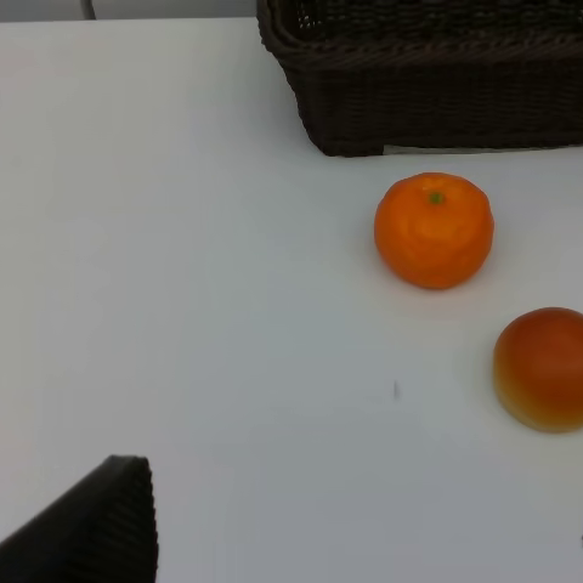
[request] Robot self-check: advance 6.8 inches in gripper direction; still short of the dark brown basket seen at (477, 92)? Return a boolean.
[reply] True
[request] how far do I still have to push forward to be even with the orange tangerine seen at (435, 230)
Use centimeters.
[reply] 29.1
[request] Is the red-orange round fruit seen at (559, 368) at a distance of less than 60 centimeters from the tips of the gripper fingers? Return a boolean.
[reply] True
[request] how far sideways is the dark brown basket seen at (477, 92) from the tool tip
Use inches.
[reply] 3.0 right
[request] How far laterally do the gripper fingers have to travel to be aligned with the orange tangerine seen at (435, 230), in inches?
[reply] 1.8 right
